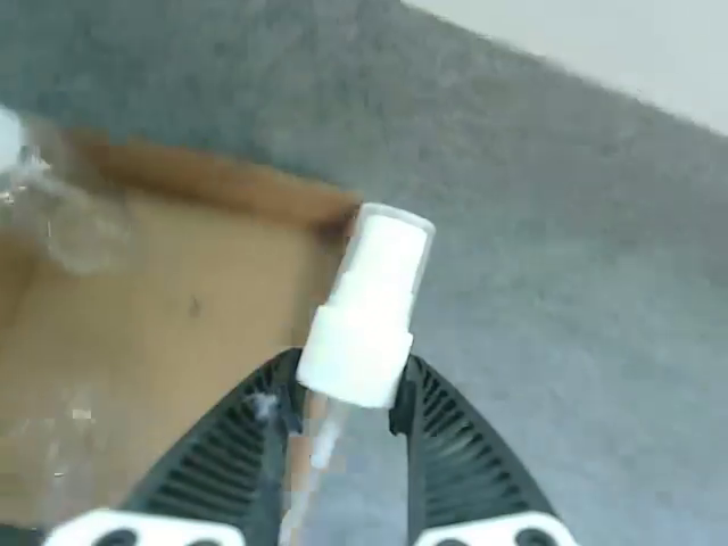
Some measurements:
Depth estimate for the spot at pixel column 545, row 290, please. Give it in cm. 28.1 cm
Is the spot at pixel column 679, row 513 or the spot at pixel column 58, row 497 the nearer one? the spot at pixel column 58, row 497
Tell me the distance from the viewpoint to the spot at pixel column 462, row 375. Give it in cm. 26.4 cm
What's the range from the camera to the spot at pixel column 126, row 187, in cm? 25.1 cm
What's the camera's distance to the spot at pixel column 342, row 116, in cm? 28.2 cm
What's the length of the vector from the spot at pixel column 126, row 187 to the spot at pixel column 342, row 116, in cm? 11.6 cm
